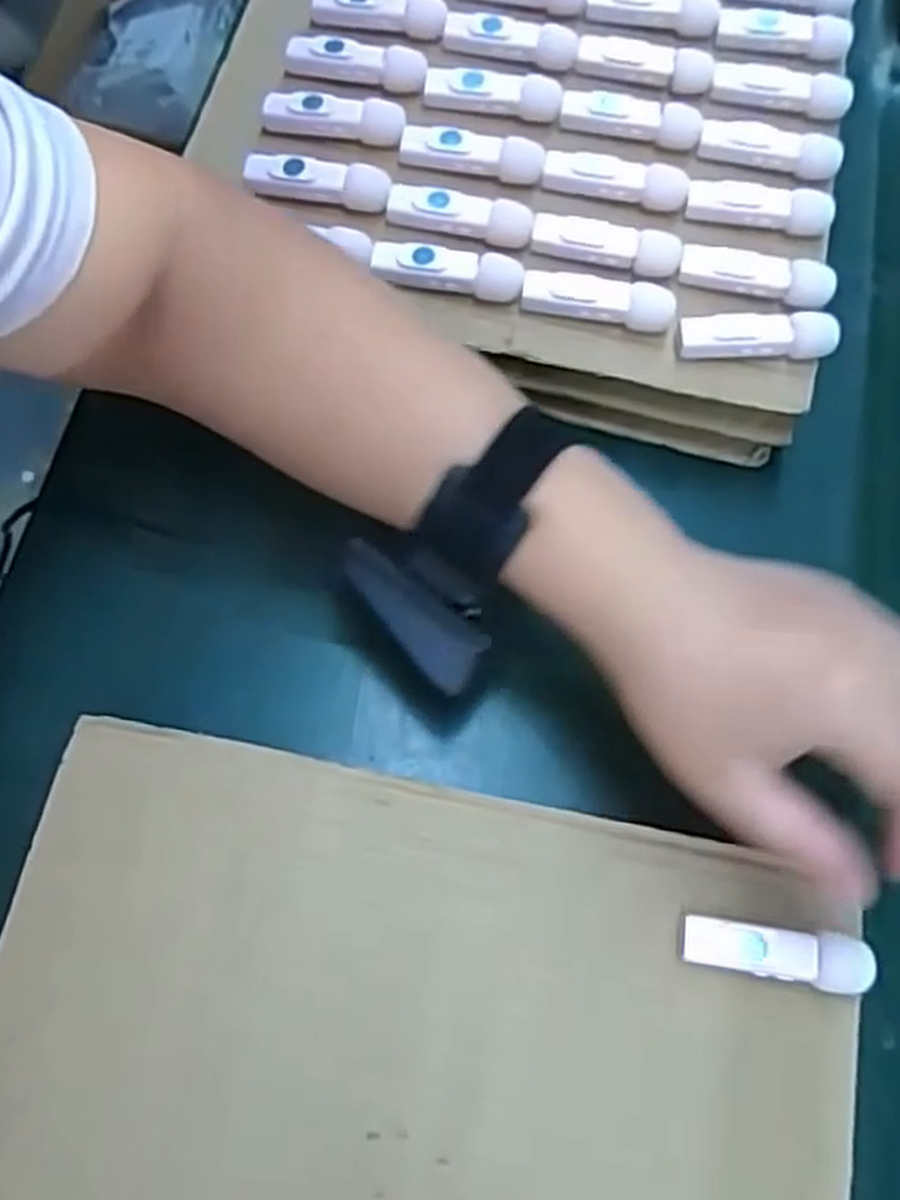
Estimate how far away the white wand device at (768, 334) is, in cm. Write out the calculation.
Edge pixels: (676, 336), (840, 336)
Actual size: about 6.9 cm
Apparent size = 840 - 676 = 164 px
Focal length: about 990 px
Distance = focal length * actual size / apparent size = 990 * 6.9 / 164 = 41.7 cm
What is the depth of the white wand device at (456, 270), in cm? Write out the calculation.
Edge pixels: (371, 256), (524, 283)
Actual size: about 6.7 cm
Apparent size = sqrt((524 - 371)^2 + (283 - 256)^2) = 155 px
Distance = focal length * actual size / apparent size = 990 * 6.7 / 155 = 42.8 cm
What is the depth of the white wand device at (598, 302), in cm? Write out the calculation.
Edge pixels: (521, 289), (675, 313)
Actual size: about 6.7 cm
Apparent size = sqrt((675 - 521)^2 + (313 - 289)^2) = 156 px
Distance = focal length * actual size / apparent size = 990 * 6.7 / 156 = 42.5 cm
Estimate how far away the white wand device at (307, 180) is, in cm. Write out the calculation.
Edge pixels: (242, 172), (390, 193)
Actual size: about 6.6 cm
Apparent size = sqrt((390 - 242)^2 + (193 - 172)^2) = 149 px
Distance = focal length * actual size / apparent size = 990 * 6.6 / 149 = 43.9 cm
